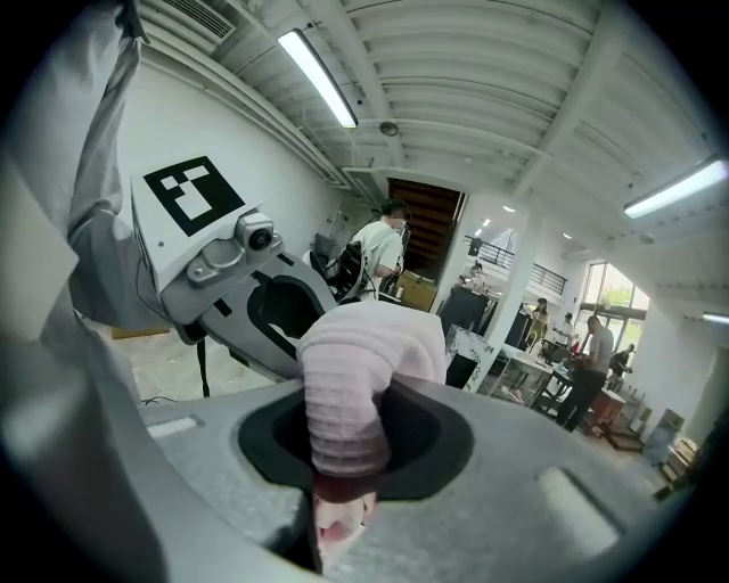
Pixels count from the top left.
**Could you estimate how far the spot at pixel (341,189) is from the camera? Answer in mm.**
approx. 3798 mm

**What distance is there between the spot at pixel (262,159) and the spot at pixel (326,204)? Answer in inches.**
approx. 68.8 in

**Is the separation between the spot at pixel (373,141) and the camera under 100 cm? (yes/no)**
no

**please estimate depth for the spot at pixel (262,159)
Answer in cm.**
approx. 194.0 cm

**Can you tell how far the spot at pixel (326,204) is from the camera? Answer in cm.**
approx. 356.2 cm

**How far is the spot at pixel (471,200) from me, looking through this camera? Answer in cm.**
approx. 219.3 cm

